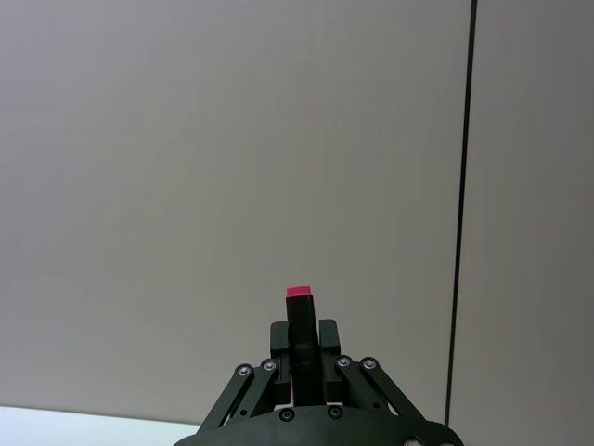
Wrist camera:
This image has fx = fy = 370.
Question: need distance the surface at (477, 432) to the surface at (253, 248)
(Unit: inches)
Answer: 11.6 inches

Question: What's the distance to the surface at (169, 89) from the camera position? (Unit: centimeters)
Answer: 31.6 centimeters

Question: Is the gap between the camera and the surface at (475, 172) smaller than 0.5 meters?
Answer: Yes

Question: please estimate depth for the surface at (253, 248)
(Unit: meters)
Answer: 0.350 meters

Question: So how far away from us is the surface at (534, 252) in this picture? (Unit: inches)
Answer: 11.8 inches

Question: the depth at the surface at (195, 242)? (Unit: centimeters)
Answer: 36.2 centimeters

